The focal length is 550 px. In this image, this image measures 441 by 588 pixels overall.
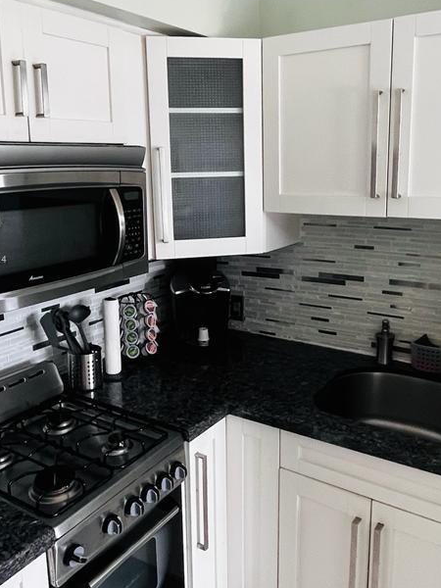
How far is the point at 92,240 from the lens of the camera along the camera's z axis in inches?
61.5

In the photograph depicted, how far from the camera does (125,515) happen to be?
1400 mm

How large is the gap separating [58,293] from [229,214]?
694 millimetres

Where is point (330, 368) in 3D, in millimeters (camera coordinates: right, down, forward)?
(404, 270, 2027)

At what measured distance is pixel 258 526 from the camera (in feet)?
6.02

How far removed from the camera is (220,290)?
2.26m

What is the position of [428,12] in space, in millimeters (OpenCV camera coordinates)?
(636, -861, 1616)

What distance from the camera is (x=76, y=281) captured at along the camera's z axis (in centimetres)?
152

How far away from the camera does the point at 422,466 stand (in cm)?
144

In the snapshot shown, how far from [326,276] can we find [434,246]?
431 millimetres

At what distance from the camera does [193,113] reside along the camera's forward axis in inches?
70.7

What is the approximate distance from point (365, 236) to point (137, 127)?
3.03ft

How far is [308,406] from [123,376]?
2.20 feet

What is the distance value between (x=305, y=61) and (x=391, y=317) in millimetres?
966

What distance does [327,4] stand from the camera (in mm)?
1924

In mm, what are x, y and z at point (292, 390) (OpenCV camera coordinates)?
(240, 316, 1844)

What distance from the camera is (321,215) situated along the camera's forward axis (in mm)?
1951

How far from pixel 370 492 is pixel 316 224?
101cm

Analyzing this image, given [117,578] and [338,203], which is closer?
[117,578]

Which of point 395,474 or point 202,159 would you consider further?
point 202,159

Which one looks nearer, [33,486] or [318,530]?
[33,486]
